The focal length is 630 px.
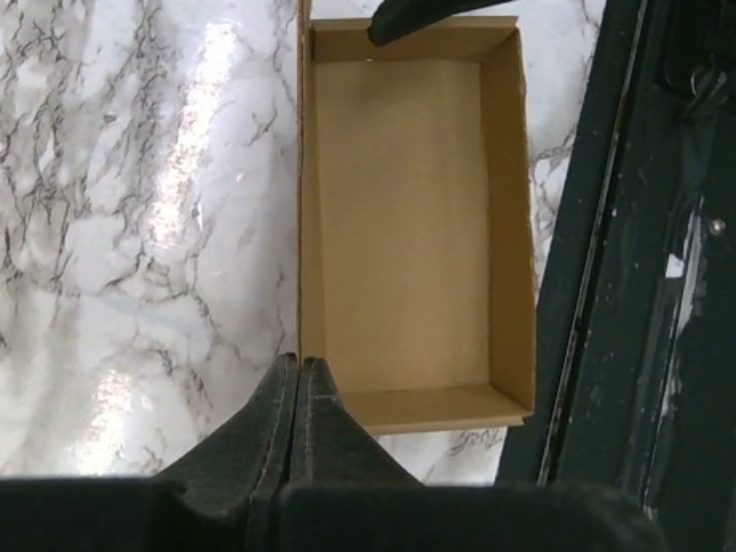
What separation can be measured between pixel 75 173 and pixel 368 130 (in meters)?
0.160

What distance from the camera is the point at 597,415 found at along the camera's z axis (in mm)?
397

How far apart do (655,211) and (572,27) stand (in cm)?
13.4

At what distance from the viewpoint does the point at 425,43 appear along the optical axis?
289 mm

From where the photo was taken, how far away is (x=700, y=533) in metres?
0.404

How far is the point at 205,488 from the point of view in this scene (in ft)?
0.235

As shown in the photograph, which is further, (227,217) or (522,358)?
(227,217)

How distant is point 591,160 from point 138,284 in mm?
297

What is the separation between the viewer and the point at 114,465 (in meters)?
0.317

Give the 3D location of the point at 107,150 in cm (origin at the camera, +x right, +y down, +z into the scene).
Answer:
(-14.3, -6.9, 33.7)

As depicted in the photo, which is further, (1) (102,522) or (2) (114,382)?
(2) (114,382)

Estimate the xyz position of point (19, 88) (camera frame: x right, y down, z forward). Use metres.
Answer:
(-0.189, -0.102, 0.328)

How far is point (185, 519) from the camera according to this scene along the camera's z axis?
4.1cm

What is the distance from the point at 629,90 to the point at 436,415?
0.278 metres

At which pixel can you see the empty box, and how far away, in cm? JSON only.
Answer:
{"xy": [404, 220], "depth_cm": 31.9}

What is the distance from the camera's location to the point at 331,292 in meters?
0.318

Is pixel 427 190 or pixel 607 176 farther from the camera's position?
pixel 607 176

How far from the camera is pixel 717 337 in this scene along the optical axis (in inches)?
16.73
